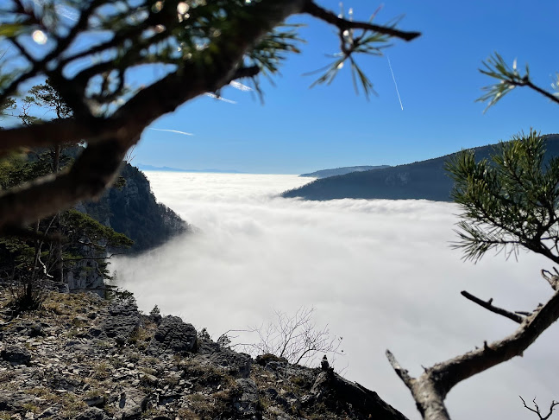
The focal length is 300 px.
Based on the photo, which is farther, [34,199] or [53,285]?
[53,285]

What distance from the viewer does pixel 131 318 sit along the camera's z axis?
30.7ft

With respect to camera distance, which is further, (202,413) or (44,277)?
(44,277)

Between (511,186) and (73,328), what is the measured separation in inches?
406

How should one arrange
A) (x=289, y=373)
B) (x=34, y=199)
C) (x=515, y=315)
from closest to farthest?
(x=34, y=199) → (x=515, y=315) → (x=289, y=373)

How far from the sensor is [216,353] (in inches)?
314

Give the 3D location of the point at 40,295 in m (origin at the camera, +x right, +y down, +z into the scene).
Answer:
(-7.49, 2.68, 9.49)

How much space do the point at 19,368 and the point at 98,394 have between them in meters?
2.02

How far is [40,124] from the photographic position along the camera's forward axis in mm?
821

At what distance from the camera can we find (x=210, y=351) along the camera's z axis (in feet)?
26.6

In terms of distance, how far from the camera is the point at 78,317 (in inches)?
363

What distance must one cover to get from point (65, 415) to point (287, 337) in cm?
1045

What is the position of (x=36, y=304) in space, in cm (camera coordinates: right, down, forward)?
(-740, 288, 925)

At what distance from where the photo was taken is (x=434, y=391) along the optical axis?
1.55 metres

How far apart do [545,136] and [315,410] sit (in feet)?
21.4

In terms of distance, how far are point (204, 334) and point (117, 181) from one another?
7065mm

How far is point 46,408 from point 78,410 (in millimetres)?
537

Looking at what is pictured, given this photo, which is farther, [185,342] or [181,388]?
[185,342]

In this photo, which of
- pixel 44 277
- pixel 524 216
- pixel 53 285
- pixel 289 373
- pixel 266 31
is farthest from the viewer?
pixel 53 285

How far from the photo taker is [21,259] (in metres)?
13.3

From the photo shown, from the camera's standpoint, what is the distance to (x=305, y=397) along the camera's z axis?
6.97 meters

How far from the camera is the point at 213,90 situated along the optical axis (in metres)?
1.01

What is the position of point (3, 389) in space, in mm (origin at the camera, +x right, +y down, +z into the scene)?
(-4941, 3209, 5441)
